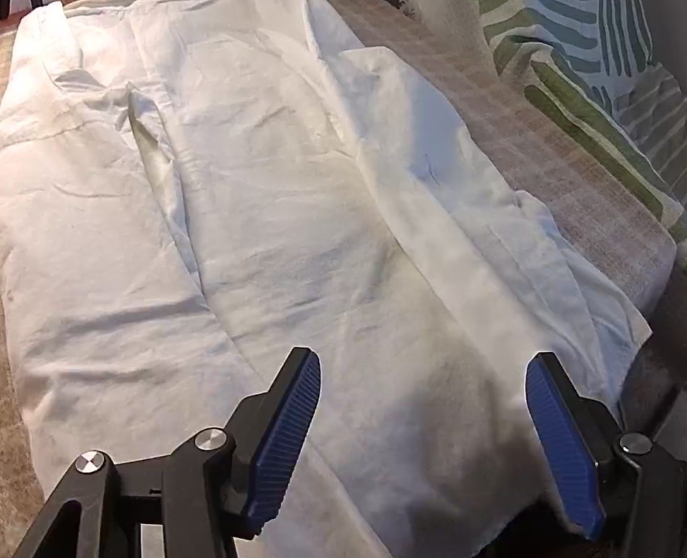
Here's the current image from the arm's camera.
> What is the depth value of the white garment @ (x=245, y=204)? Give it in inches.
9.3 inches.
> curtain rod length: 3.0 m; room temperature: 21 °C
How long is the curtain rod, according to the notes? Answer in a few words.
3.0 m
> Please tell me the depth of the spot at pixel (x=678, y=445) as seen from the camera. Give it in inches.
23.1 inches.
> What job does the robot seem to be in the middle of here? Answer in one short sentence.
It seems to be handling a piece of laundry, perhaps to fold or straighten it.
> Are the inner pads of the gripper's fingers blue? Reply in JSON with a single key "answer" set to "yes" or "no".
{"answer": "yes"}
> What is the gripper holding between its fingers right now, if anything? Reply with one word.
Nothing
